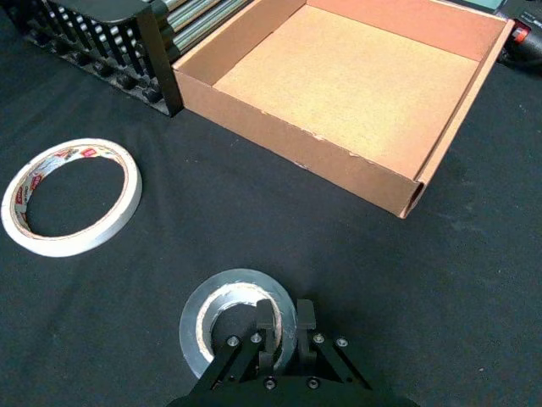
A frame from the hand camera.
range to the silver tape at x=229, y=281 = 188 mm
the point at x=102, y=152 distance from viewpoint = 254 mm
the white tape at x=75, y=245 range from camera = 211 mm
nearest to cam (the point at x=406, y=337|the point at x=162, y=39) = the point at x=406, y=337
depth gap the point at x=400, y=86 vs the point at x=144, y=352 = 106 mm
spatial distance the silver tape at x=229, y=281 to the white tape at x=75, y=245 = 105 mm
